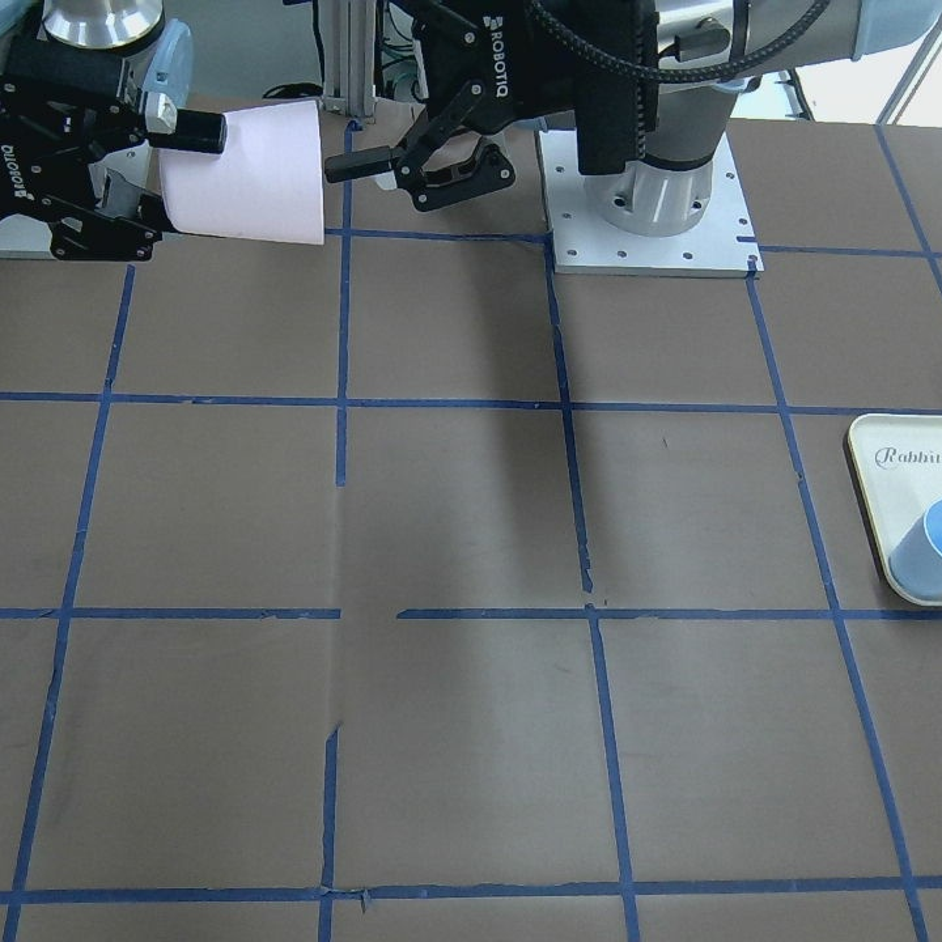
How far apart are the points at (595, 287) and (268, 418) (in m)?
0.416
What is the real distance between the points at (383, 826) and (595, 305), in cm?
61.6
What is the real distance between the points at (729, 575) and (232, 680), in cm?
48.6
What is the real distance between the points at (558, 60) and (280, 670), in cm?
56.7
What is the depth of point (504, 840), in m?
0.764
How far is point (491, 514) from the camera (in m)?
0.907
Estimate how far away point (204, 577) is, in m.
0.868
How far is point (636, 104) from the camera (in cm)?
41.2
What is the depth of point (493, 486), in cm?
93.3
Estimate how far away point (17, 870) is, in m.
0.733
